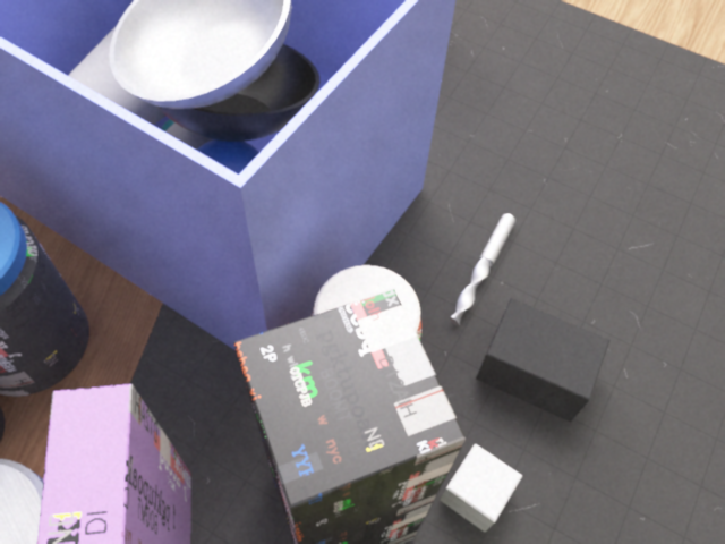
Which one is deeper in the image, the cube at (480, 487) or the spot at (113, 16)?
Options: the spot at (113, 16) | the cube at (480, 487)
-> the spot at (113, 16)
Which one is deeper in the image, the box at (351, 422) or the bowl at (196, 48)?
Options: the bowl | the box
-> the bowl
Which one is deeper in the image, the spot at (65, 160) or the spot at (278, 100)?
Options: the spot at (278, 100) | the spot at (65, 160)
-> the spot at (278, 100)
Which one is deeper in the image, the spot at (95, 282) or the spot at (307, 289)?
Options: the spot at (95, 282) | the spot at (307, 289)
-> the spot at (95, 282)
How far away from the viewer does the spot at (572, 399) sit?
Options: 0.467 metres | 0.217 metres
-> 0.467 metres
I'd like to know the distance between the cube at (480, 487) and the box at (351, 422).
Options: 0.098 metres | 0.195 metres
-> 0.195 metres
